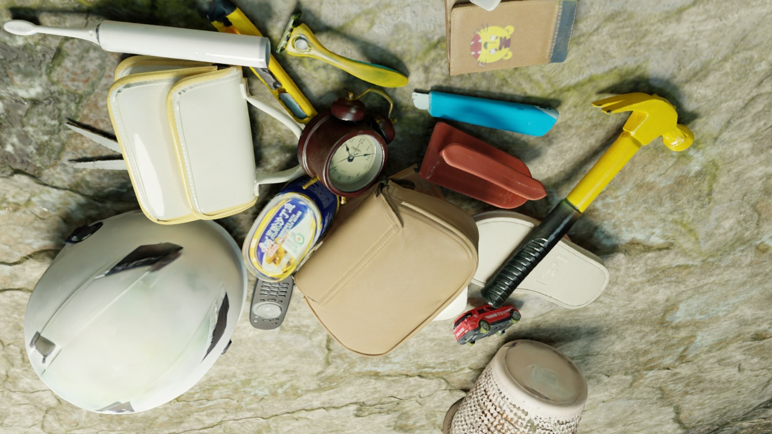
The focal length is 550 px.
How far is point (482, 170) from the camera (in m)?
0.57
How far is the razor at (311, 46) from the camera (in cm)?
52.5
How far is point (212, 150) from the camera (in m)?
0.51
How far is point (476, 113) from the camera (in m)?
0.58
